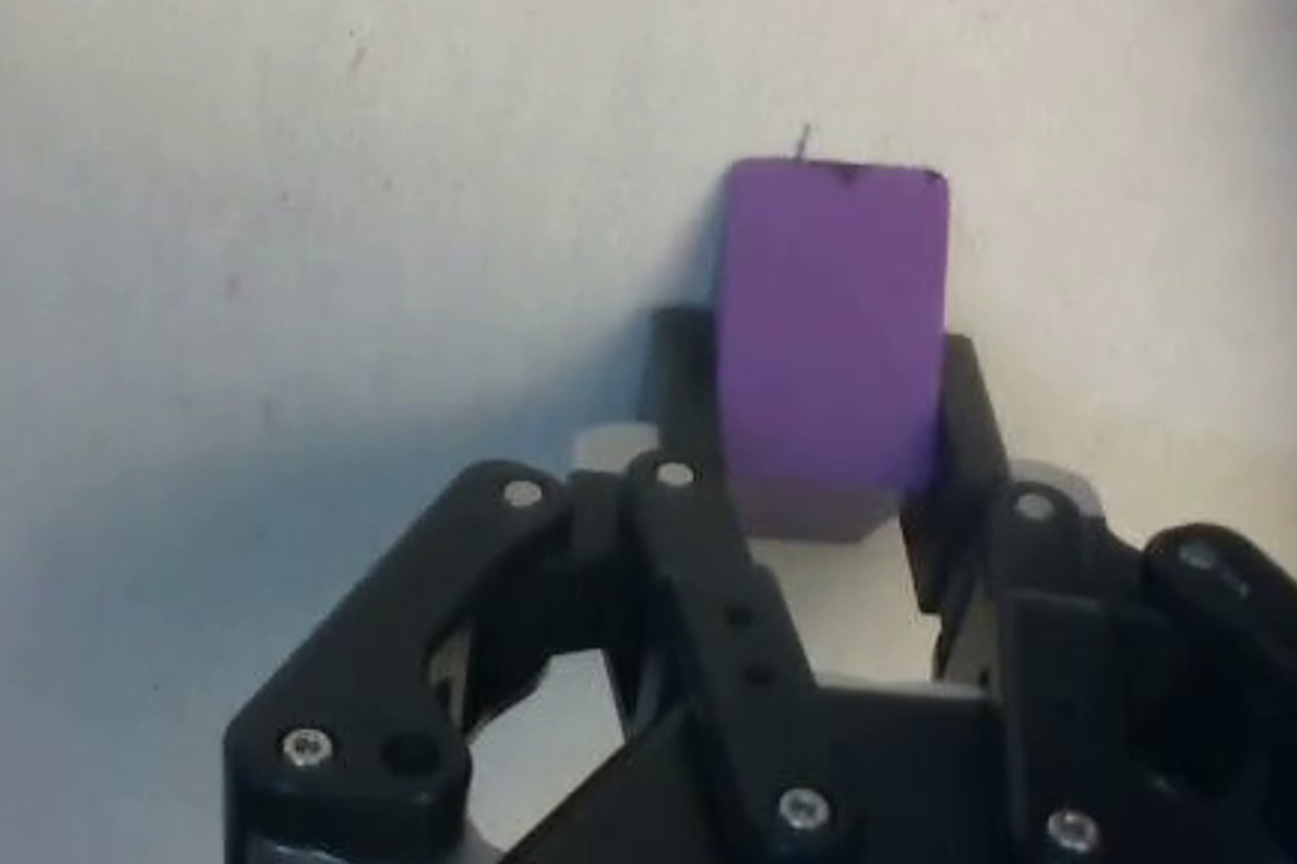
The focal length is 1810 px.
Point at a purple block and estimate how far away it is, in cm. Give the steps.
Position in the image: (829, 306)
Edges: (719, 345), (943, 354)
Size in pixels = √((943 - 719)² + (354 - 345)²) = 224 px
Actual size ≈ 2.8 cm
Depth = focal length × actual size / size in pixels = 1810 × 2.8 / 224 = 22.6 cm
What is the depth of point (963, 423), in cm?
22.0
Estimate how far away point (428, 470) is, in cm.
26.0
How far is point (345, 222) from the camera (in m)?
0.236
